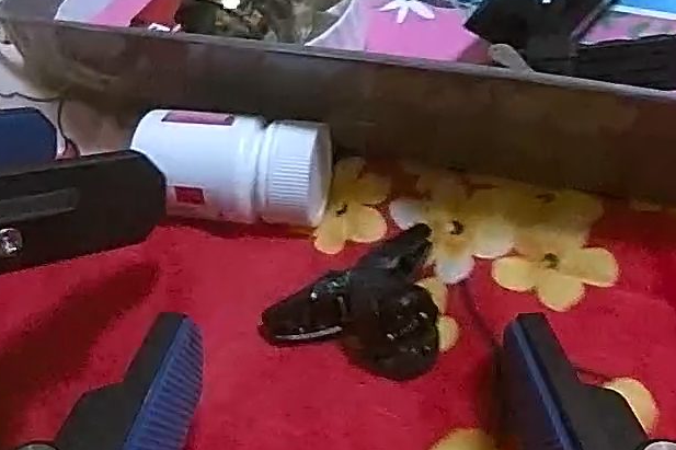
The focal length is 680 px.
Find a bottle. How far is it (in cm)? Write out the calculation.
Location: (226, 164)
Edge pixels: (225, 221), (235, 114)
Span in the image = √((235 − 225)² + (221 − 114)²) = 107 px
True span ≈ 2.6 cm
Depth = focal length × true span ÷ span in the image = 680 × 2.6 ÷ 107 = 16.5 cm
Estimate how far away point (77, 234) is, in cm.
11.5
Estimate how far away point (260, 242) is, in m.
0.16
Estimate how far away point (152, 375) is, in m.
0.10
